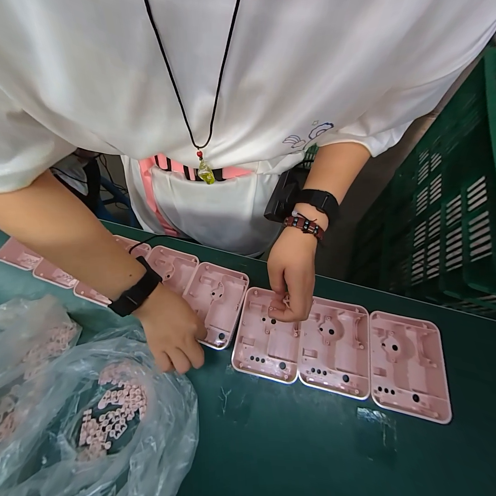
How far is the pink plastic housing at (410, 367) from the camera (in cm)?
32.1
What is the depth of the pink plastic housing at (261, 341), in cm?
34.9
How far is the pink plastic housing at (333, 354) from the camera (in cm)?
33.3
